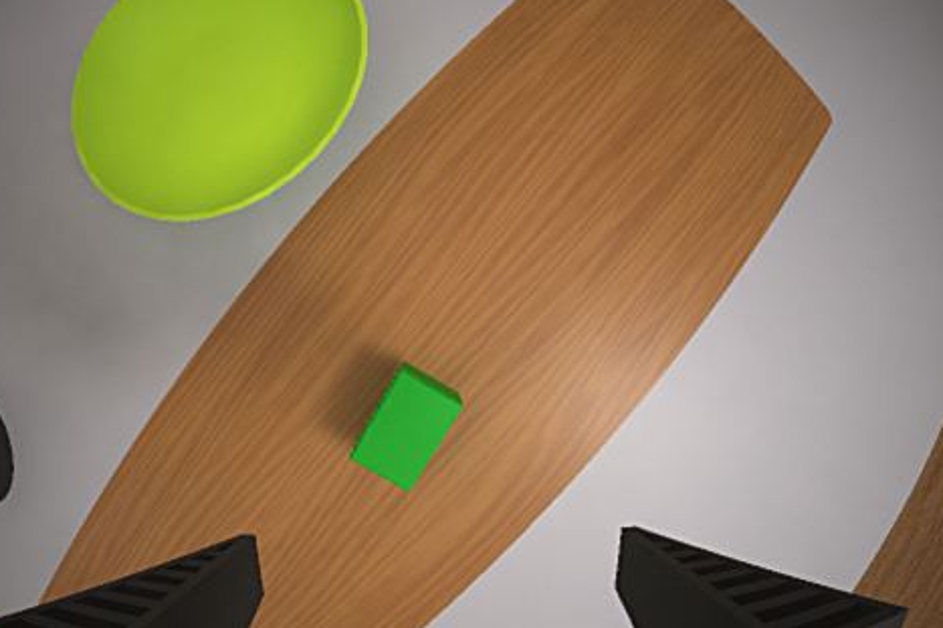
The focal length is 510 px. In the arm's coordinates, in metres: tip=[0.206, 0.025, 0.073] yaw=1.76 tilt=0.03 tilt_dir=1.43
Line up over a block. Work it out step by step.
Block: pixel (406, 427)
Where the gripper would land: (430, 446)
Offset right in the image ≈ -0.010 m
Offset up in the image ≈ 0.009 m
Image right, in the arm's axes = (cos(yaw), sin(yaw)) = (cos(1.76), sin(1.76)) = (-0.188, 0.982)
Image up, in the arm's axes = (-sin(yaw), cos(yaw)) = (-0.982, -0.188)
Move = offset right · image right + offset up · image up = -0.010 · (-0.188, 0.982) + 0.009 · (-0.982, -0.188) = (-0.007, -0.012) m
Goal = tip + move = (0.206, 0.025) + (-0.007, -0.012) = (0.199, 0.013) m
Length of the move = √((-0.007)² + (-0.012)²) = 0.014 m
Lined up already (within 0.02 m)? 0.014 < 0.02, so yes
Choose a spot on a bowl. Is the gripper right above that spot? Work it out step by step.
Bowl: pixel (219, 77)
Where the gripper would land: (430, 446)
Offset right in the image ≈ -0.116 m
Offset up in the image ≈ 0.198 m
Image right, in the arm's axes = (cos(yaw), sin(yaw)) = (cos(1.76), sin(1.76)) = (-0.188, 0.982)
Image up, in the arm's axes = (-sin(yaw), cos(yaw)) = (-0.982, -0.188)
Move = offset right · image right + offset up · image up = -0.116 · (-0.188, 0.982) + 0.198 · (-0.982, -0.188) = (-0.173, -0.151) m
Goal = tip + move = (0.206, 0.025) + (-0.173, -0.151) = (0.033, -0.126) m
Length of the move = √((-0.173)² + (-0.151)²) = 0.230 m
Lined up (within 0.02 m)? 0.230 ≥ 0.02, so no
